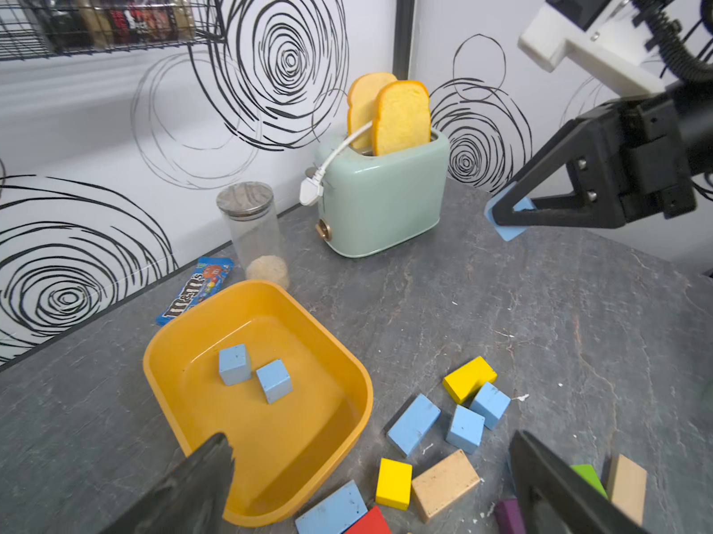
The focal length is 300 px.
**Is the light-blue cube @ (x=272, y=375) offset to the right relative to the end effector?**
no

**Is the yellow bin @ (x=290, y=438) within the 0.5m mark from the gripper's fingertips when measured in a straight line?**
yes

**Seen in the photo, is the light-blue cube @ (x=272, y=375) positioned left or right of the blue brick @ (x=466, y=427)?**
left

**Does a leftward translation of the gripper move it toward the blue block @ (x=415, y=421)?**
no

